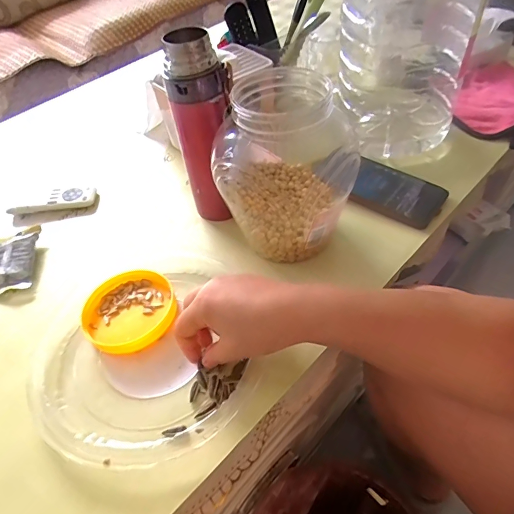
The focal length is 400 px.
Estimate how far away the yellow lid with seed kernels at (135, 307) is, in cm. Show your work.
Edge pixels: (81, 312), (177, 312)
Physical size across the line of sight ≈ 10.4 cm
Apparent size = 177 − 81 = 96 px
Depth = focal length × physical size ÷ apparent size = 400 × 10.4 ÷ 96 = 43.3 cm
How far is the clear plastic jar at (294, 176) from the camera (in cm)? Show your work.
Edge pixels: (284, 66), (286, 263)
Physical size across the line of sight ≈ 21.4 cm
Apparent size = √((286 − 284)² + (263 − 66)²) = 197 px
Depth = focal length × physical size ÷ apparent size = 400 × 21.4 ÷ 197 = 43.5 cm
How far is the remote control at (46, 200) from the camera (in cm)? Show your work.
Edge pixels: (6, 209), (96, 199)
Physical size across the line of sight ≈ 13.0 cm
Apparent size = √((96 − 6)² + (209 − 199)²) = 91 px
Depth = focal length × physical size ÷ apparent size = 400 × 13.0 ÷ 91 = 57.1 cm
